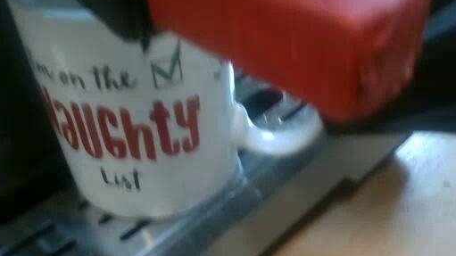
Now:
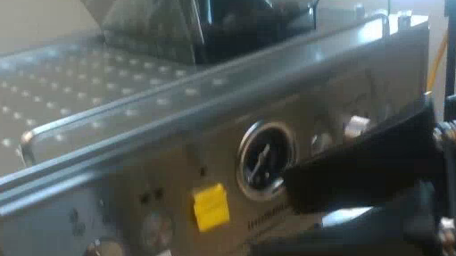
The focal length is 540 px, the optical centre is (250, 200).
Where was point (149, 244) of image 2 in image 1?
out of view
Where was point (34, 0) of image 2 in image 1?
out of view
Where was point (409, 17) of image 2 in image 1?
out of view
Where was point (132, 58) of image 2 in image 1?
out of view
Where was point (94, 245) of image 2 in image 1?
out of view
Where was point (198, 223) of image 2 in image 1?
out of view
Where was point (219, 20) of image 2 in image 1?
out of view
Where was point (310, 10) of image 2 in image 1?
out of view
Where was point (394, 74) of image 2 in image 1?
out of view
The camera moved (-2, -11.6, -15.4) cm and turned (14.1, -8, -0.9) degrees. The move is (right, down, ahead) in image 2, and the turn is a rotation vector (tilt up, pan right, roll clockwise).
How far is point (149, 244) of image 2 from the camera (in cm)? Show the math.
In image 1: out of view, so can't triangulate
Estimated depth ≈ 26.3 cm
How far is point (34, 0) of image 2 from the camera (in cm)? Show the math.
In image 1: out of view, so can't triangulate
Estimated depth ≈ 49.9 cm
